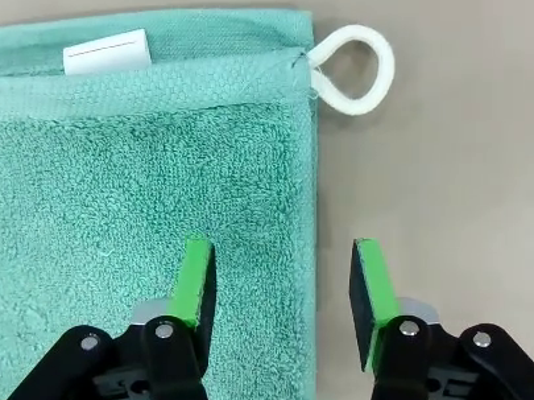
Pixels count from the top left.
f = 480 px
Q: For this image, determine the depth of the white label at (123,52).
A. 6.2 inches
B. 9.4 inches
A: A. 6.2 inches
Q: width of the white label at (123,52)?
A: 0.5 inches
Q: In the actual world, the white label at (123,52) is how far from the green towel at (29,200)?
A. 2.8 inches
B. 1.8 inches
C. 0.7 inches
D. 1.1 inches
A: A. 2.8 inches
